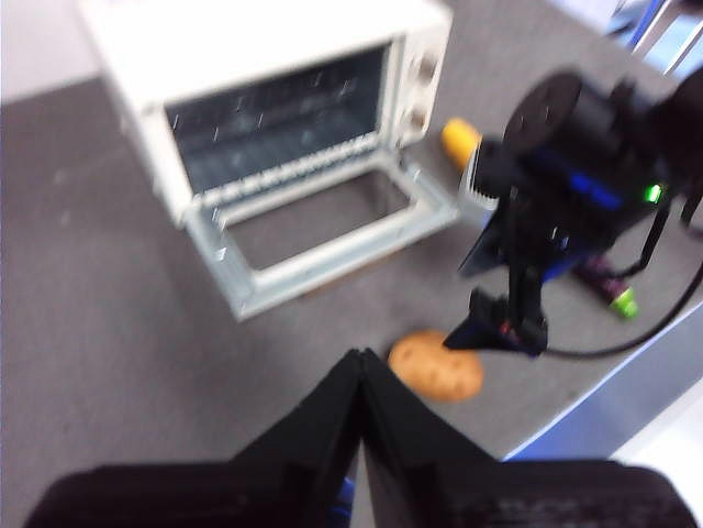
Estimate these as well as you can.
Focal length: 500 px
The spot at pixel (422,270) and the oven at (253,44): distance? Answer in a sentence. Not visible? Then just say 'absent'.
The oven at (253,44) lies at a distance from the spot at pixel (422,270) of about 12.0 inches.

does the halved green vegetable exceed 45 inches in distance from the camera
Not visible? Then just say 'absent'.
absent

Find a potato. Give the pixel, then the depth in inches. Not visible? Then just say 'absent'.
(436,366), 19.6 inches

